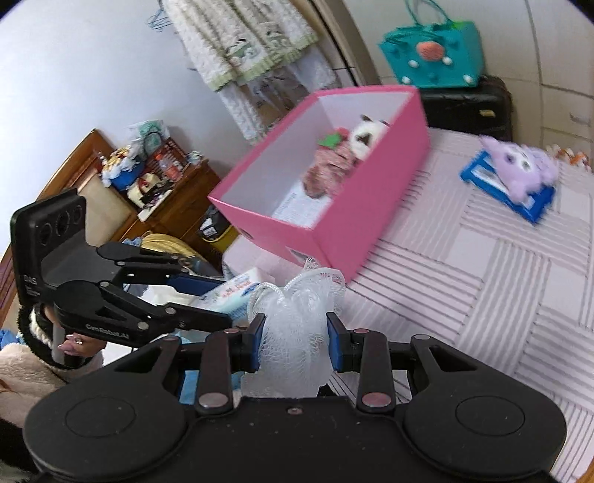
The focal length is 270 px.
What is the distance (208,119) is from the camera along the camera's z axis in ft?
5.05

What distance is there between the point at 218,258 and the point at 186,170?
1.615 ft

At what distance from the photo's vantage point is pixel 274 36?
934 mm

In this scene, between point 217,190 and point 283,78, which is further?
point 283,78

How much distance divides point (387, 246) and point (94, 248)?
32.9cm

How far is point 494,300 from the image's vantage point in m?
0.23

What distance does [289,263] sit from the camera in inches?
15.33

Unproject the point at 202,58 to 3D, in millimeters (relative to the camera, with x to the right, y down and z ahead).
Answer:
(-368, -807, 863)

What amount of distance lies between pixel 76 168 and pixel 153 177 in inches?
19.79

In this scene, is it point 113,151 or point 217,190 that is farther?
point 113,151

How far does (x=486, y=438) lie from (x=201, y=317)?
0.636ft

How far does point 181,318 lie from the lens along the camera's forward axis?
189 millimetres

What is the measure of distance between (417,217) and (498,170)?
12.8 centimetres

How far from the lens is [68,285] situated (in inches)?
6.40

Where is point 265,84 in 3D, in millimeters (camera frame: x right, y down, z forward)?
(-178, -1098, 1503)

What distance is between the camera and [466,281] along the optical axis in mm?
253

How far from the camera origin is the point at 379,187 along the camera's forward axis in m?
0.30

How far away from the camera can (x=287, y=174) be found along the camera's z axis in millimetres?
465

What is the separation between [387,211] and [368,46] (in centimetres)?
98.7

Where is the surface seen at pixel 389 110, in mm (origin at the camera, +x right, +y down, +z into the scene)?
(154, -237, 379)

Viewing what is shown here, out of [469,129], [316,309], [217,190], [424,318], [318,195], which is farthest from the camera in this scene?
[469,129]

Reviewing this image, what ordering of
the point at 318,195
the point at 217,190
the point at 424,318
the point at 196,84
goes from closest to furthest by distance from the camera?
the point at 424,318 < the point at 217,190 < the point at 318,195 < the point at 196,84
